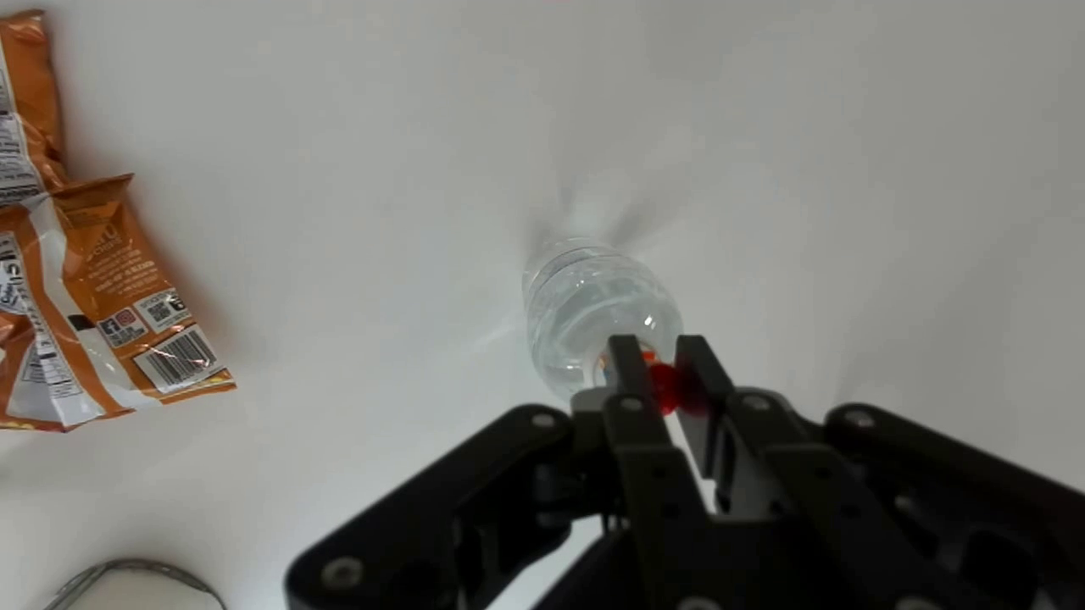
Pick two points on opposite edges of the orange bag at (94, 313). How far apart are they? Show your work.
True span ≈ 12.8 cm
Endpoints: (63, 188), (119, 414)
Span in pixels = sqrt((119 - 63)^2 + (414 - 188)^2) = 233 px
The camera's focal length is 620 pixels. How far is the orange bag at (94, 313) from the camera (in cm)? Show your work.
Distance = focal length * true span / span in pixels = 620 * 12.8 / 233 = 34.1 cm
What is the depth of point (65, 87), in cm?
35.7
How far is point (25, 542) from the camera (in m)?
0.417
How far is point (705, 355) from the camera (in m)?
0.153
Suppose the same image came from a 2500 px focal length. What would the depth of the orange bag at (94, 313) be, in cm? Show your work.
Distance = focal length * true span / span in pixels = 2500 * 12.8 / 233 = 137.3 cm
